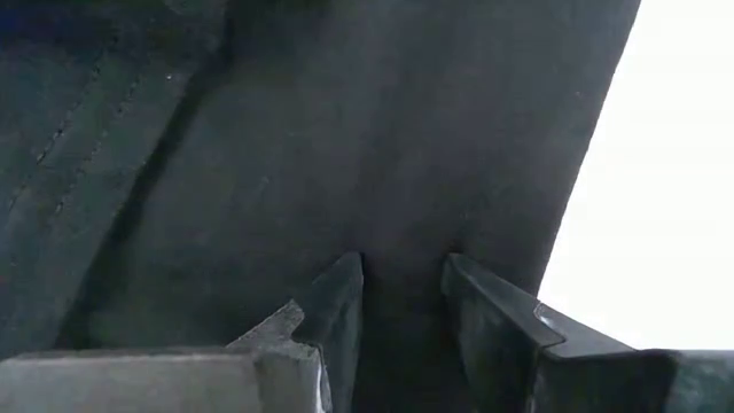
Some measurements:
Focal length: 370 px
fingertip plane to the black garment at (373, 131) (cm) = 2.4
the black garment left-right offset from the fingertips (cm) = left 0.9
